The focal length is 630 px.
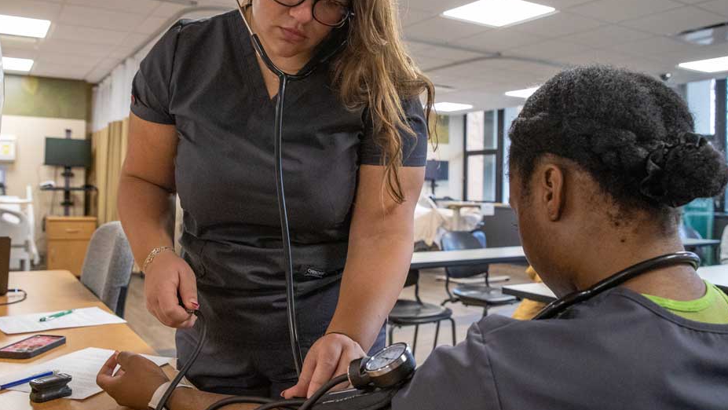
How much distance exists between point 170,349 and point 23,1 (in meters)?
3.19

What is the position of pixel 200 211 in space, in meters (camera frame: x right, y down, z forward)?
(-0.24, 0.01, 0.94)

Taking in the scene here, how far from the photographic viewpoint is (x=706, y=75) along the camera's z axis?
24.8 ft

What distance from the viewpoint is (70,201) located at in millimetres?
8609

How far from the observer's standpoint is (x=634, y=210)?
24.8 inches

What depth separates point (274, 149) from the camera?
879 millimetres

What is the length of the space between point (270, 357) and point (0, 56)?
640 mm

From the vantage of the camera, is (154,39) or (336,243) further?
(154,39)

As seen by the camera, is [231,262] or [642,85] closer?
[642,85]

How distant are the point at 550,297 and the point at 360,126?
6.25 feet

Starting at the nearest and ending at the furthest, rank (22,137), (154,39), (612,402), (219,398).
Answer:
1. (612,402)
2. (219,398)
3. (154,39)
4. (22,137)

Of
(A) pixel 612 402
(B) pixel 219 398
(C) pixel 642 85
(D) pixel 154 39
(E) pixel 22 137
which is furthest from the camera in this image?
(E) pixel 22 137

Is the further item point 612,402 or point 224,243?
point 224,243

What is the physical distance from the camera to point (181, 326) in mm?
862

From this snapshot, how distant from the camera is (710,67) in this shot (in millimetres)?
7046

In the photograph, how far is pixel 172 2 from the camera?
198 inches

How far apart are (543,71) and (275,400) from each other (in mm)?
7027

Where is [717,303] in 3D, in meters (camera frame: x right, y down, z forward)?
(0.35, 0.10, 0.62)

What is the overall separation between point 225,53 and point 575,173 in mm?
559

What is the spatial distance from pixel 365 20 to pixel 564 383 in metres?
0.58

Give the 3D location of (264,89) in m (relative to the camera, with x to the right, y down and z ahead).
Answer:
(-0.15, -0.17, 0.93)

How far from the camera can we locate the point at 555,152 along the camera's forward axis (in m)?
0.66

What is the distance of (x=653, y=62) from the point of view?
677 cm
